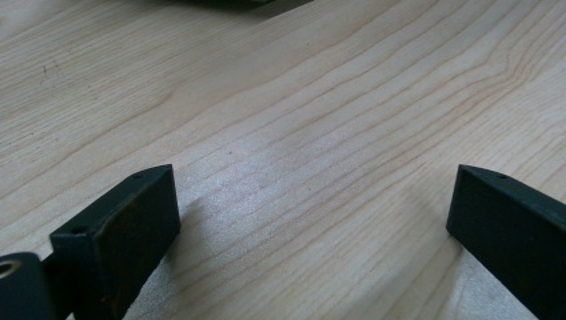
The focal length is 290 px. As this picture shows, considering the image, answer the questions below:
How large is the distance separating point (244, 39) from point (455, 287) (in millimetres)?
138

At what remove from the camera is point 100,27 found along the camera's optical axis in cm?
15.0

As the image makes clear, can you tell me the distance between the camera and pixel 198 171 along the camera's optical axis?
0.378 feet

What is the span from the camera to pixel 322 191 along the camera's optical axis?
0.366 feet

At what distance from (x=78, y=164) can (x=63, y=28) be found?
0.084 metres

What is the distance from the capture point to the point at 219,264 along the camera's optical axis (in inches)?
3.92

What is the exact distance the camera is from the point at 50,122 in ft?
0.406

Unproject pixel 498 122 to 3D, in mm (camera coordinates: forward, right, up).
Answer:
(125, 94, 17)

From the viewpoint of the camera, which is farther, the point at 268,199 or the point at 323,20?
the point at 323,20

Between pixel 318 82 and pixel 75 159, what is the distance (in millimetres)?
108

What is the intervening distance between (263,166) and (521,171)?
103 millimetres

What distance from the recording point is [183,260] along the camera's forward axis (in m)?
0.092

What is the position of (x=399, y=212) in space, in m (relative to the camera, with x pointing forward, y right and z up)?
(0.108, 0.044, -0.020)

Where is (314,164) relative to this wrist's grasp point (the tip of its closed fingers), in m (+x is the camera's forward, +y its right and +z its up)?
(0.003, 0.003, 0.006)

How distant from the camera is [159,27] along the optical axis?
14.9 centimetres

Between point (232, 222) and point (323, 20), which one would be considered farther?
point (323, 20)

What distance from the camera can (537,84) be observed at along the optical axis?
0.134 m

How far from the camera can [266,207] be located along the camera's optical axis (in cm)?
10.9

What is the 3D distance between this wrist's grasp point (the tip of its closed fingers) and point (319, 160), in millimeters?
10

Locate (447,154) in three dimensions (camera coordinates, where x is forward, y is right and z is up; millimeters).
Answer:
(119, 68, 3)

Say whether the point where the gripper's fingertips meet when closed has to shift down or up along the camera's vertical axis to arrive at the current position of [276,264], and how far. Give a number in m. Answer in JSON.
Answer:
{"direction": "down", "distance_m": 0.029}

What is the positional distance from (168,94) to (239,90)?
32 mm

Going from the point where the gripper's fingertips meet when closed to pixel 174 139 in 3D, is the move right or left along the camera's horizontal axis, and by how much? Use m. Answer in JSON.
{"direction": "left", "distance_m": 0.055}

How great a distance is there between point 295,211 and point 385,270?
0.037m
